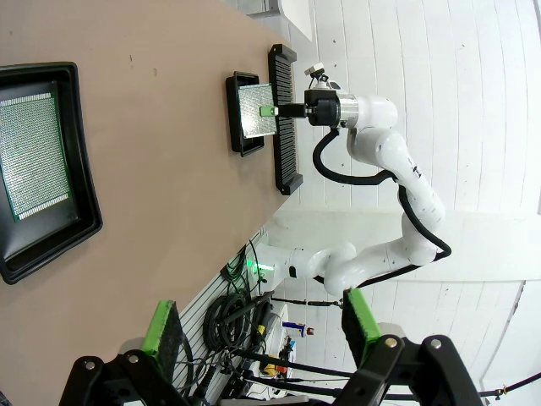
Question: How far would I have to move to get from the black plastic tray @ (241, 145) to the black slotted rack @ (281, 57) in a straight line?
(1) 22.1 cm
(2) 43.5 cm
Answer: 2

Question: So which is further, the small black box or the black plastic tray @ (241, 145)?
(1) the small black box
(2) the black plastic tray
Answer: 2

